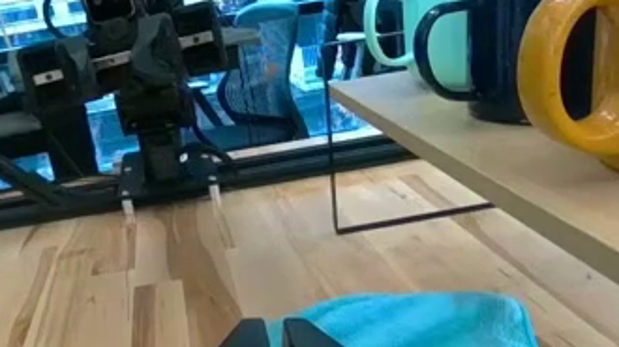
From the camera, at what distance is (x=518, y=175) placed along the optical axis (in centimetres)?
29.4

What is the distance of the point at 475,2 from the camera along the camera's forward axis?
35.7 centimetres

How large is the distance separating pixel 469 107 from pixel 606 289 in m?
0.193

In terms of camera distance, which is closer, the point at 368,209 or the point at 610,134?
the point at 610,134

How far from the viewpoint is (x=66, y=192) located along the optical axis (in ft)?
2.419

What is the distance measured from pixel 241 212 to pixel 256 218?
3.1cm

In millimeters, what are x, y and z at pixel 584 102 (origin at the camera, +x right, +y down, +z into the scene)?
(126, -32, 309)

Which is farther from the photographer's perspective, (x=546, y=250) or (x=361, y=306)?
(x=546, y=250)

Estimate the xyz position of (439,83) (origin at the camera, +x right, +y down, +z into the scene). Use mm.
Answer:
(74, -51, 376)

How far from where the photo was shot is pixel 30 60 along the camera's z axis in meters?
0.546

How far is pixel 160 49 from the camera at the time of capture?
1.833 feet

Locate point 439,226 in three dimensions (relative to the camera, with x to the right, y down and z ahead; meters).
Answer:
(0.124, 0.053, 0.614)

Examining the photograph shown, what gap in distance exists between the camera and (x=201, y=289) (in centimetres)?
51.9

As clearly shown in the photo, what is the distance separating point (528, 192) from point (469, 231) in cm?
33.0

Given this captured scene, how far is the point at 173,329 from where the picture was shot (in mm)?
460

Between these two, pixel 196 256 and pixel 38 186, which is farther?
pixel 38 186

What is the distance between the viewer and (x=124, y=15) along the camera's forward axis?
22.65 inches

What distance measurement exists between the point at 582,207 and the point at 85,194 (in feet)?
2.038

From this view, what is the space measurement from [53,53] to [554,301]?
47.0cm

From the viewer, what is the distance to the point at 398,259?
0.548m

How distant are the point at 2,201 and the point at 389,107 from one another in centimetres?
56.1

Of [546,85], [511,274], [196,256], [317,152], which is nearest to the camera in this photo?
[546,85]

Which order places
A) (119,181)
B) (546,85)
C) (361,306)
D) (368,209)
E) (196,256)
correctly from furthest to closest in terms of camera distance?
(119,181) → (368,209) → (196,256) → (361,306) → (546,85)
